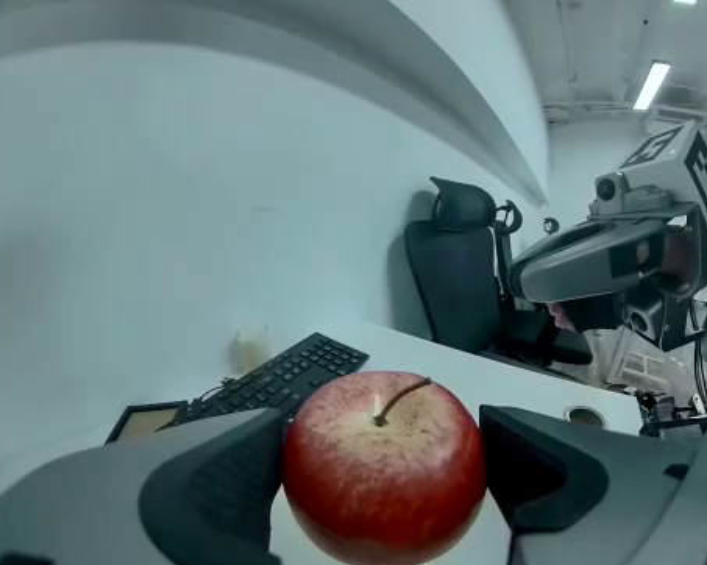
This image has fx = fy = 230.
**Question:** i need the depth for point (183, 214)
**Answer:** ~0.330 meters.

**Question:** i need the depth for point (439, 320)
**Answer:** ~0.695 meters.

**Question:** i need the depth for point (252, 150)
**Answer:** ~0.384 meters.

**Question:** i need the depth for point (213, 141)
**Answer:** ~0.337 meters.

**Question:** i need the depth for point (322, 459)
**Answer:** ~0.066 meters.

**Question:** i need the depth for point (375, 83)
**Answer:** ~0.537 meters.

